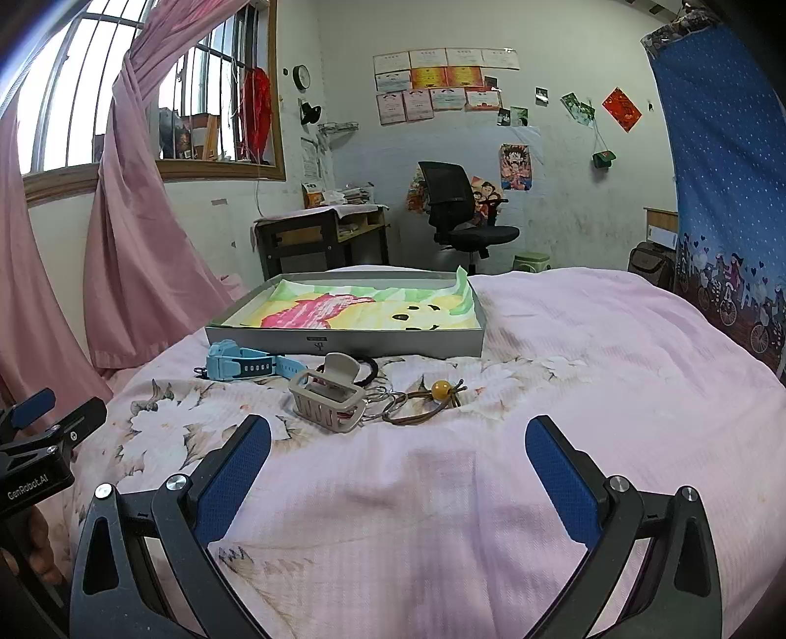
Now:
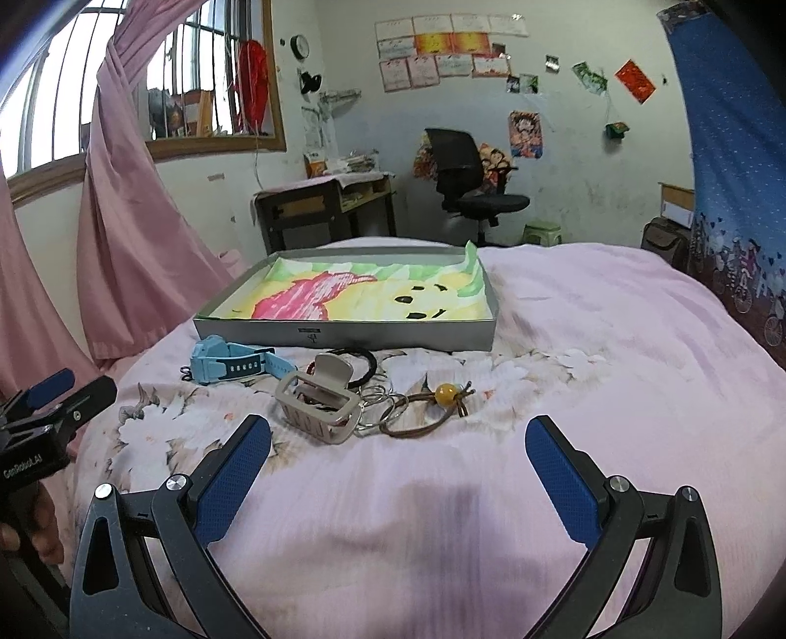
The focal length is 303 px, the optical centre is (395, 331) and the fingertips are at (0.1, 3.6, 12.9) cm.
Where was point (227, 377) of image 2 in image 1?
[241, 376]
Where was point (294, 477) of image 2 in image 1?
[307, 455]
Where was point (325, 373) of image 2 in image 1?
[334, 370]
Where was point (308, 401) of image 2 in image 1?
[318, 394]
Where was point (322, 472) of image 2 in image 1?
[333, 451]
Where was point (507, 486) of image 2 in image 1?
[499, 461]
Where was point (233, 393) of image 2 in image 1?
[248, 389]
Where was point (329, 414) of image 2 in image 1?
[338, 403]
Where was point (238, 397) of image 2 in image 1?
[253, 392]
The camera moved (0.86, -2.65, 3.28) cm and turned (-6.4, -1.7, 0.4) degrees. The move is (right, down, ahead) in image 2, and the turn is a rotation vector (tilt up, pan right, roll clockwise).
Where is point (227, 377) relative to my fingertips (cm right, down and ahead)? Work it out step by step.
In image 1: (241, 376)
Lens distortion: large, but it mostly cancels out here
Corrected for the turn = (241, 376) rotated by (6.4, 1.7, -0.4) degrees = (254, 342)
Parallax in y = 342 − 377 = -35 px
Pixels from centre = 342 − 331 = 11 px
Depth = (focal length × move down − pixels from centre × move ahead) / parallax = (303 × (-2.65) − 11 × 3.28) / (-35) = (-802.95 − 36.08) / (-35) = -839.03 / (-35) = 24.0 cm
Right of the camera ≈ -15.0 cm
Down from the camera ≈ 4.1 cm
From the fingertips = (right, down, depth) − fingertips = (-15.0, 4.1, 24.0) − (0.1, 3.6, 12.9) = (-15.1, 0.5, 11.1) cm
Between the fingers? no
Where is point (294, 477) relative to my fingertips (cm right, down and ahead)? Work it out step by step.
In image 1: (307, 455)
Lens distortion: too large to triangulate
Estimated depth ≈ 16.0 cm
Right of the camera ≈ -6.1 cm
Down from the camera ≈ 8.8 cm
From the fingertips = (right, down, depth) − fingertips = (-6.1, 8.8, 16.0) − (0.1, 3.6, 12.9) = (-6.2, 5.2, 3.1) cm
Between the fingers? no
